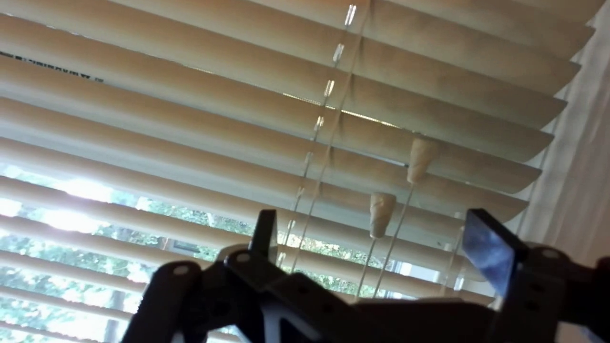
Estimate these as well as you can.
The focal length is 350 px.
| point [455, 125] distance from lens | 19.5 centimeters |
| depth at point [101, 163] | 19.6 centimeters |
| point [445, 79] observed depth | 18.9 centimeters |
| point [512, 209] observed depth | 20.8 centimeters |
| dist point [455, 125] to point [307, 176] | 8.8 centimeters |
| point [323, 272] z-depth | 21.5 centimeters |
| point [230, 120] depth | 19.3 centimeters |
